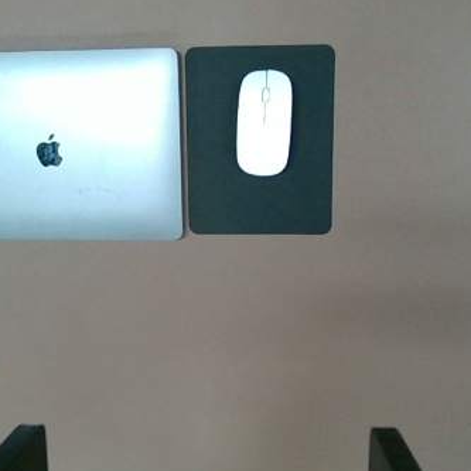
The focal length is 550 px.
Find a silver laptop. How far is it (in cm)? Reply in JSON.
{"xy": [47, 143], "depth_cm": 62.5}
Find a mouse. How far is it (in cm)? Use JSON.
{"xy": [263, 99], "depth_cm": 59.7}
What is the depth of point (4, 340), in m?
0.68
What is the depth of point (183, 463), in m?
0.70
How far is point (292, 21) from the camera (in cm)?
59.0
